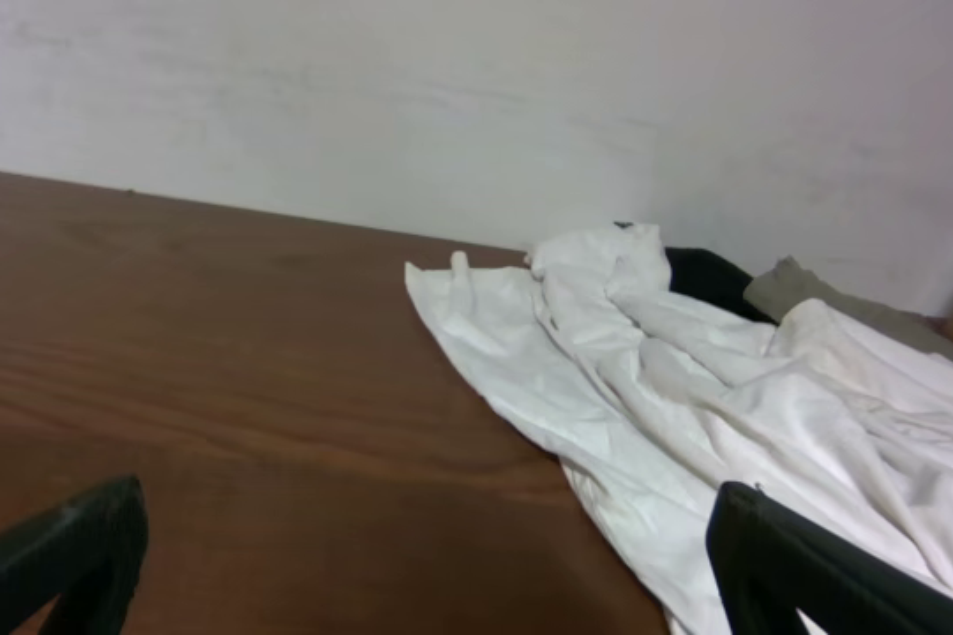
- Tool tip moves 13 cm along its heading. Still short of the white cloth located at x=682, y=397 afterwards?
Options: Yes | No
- Yes
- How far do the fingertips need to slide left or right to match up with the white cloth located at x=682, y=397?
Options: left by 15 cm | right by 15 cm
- right by 15 cm
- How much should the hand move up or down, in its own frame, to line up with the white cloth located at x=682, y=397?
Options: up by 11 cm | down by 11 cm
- down by 11 cm
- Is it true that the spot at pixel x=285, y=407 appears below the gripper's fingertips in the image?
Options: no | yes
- no
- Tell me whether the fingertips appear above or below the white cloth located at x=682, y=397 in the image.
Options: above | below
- below
